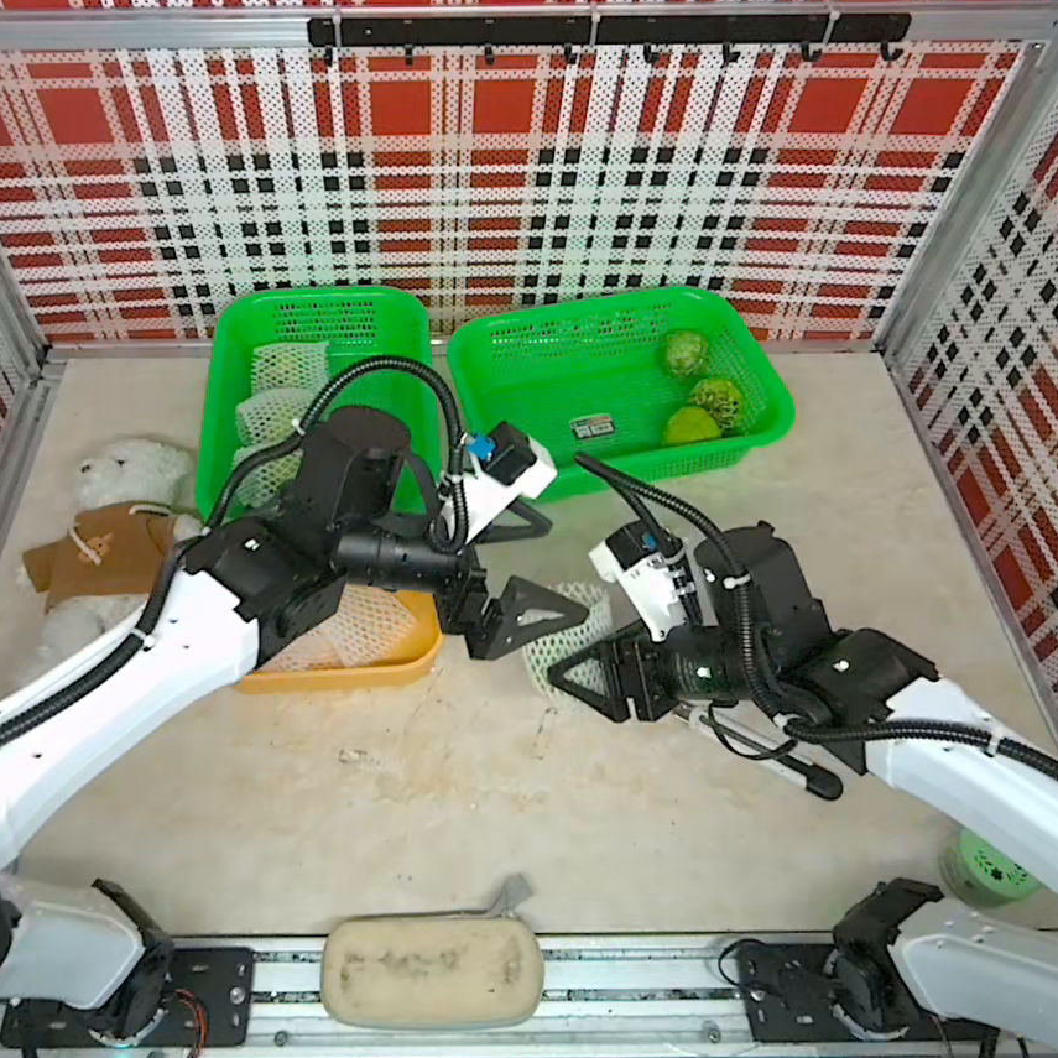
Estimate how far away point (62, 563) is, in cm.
95.0
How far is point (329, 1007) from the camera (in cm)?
72.0
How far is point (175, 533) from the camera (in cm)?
93.4
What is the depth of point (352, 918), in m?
0.785
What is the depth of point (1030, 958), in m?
0.551
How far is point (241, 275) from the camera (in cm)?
120.9
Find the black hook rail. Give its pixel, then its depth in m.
(569, 32), 0.900 m
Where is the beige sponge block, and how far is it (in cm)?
(397, 973), 72.2 cm
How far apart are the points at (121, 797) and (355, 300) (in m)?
0.643
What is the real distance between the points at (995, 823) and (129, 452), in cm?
86.5
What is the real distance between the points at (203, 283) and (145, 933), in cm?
79.7
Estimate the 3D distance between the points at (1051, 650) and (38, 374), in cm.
127.4
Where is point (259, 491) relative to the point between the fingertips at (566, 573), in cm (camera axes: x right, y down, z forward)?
-22.0, -6.7, -7.6
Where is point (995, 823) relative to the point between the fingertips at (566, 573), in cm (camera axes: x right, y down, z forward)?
20.7, 10.8, -19.1
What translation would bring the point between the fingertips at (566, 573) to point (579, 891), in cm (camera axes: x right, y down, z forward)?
3.0, 30.0, 11.4
